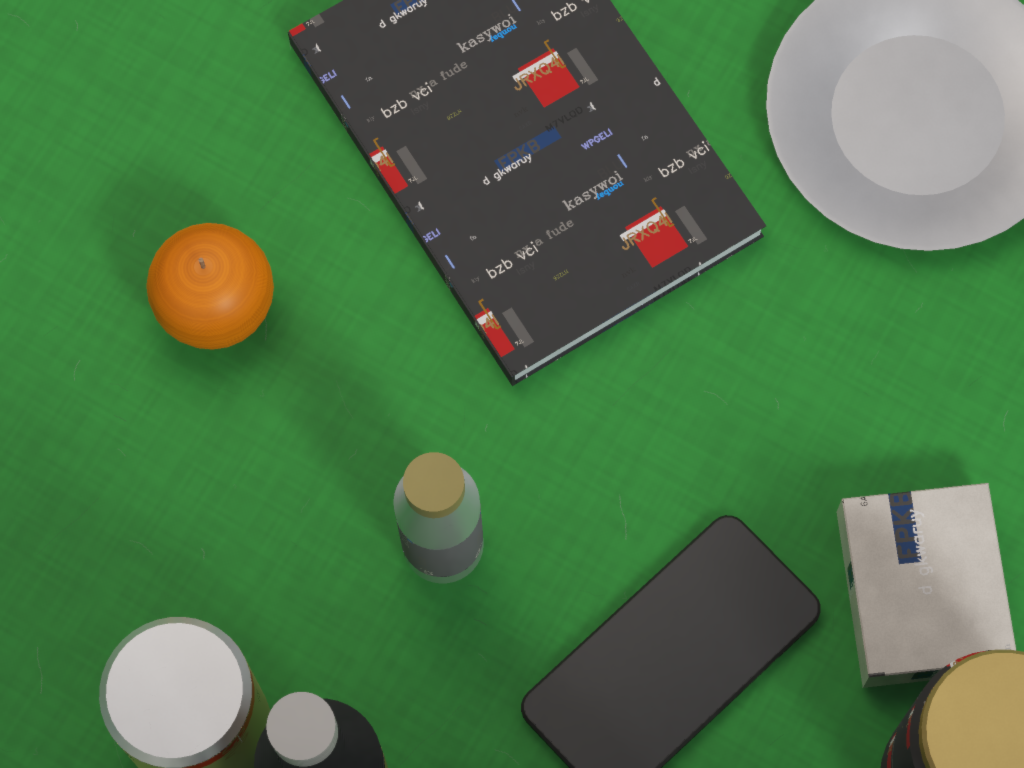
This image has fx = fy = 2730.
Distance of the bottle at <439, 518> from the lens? 4.4 feet.
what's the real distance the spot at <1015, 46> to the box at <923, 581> 1.0 feet.
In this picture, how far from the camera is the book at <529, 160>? 4.9 feet.
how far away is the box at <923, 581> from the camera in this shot 4.6 feet.
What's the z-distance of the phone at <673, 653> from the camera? 4.7 feet.
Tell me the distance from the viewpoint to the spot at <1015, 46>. 5.0 feet.
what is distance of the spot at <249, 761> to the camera 4.5 feet.
